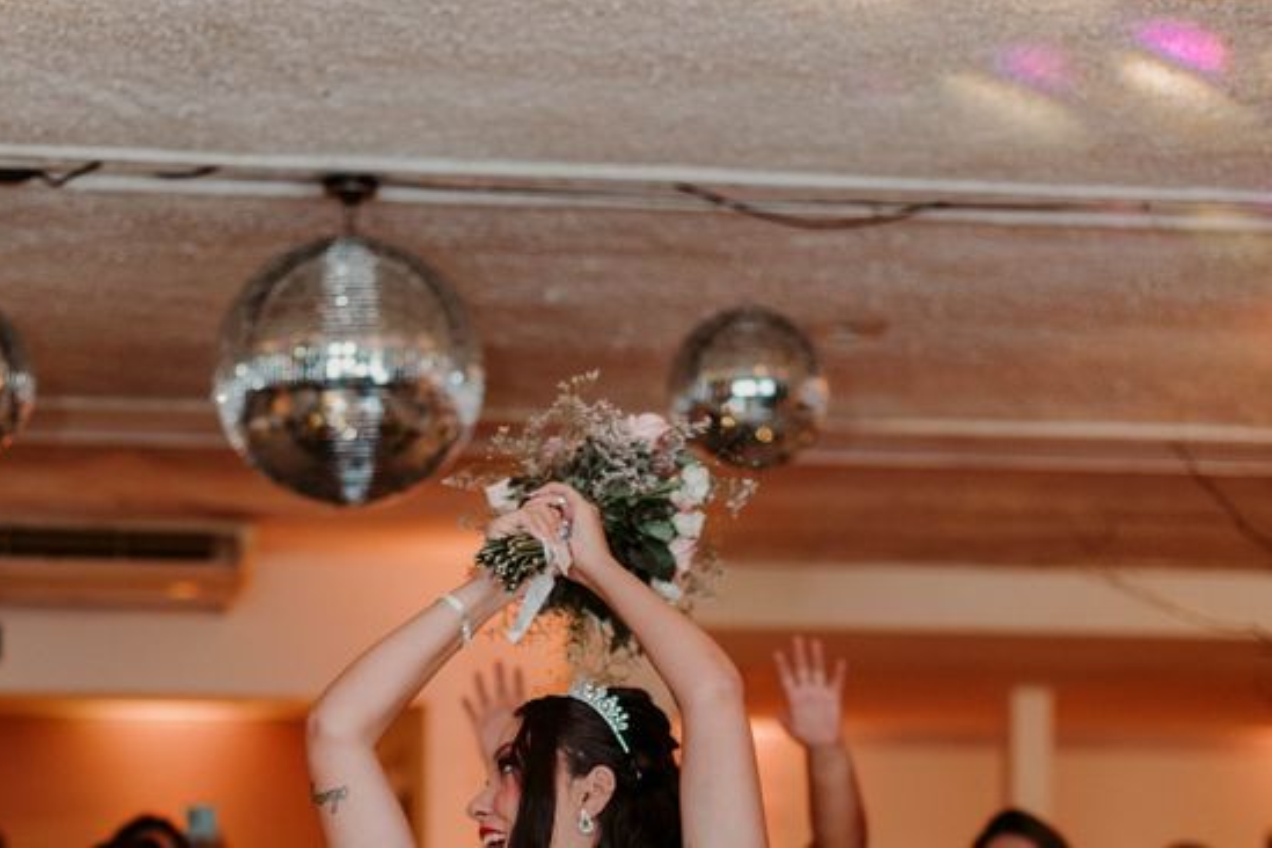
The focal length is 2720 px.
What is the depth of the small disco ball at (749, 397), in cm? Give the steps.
Edges: (753, 304), (753, 471)
Real span ≈ 26.1 cm
Span in the image = 471 − 304 = 167 px
Depth = focal length × real span ÷ span in the image = 2720 × 26.1 ÷ 167 = 425.1 cm
